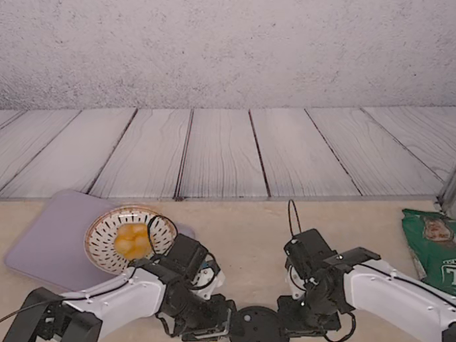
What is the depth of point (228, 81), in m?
1.032
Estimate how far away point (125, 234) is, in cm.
112.2
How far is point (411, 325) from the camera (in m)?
0.582
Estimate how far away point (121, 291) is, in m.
0.643
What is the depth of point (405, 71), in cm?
101.2
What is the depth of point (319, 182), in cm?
123.4
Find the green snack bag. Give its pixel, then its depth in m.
(451, 258), 1.060 m
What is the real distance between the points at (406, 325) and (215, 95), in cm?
64.3
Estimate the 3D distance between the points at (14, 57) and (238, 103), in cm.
46.2
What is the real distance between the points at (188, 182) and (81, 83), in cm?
35.2
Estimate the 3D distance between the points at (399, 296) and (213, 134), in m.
0.633
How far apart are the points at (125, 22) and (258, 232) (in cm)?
53.6
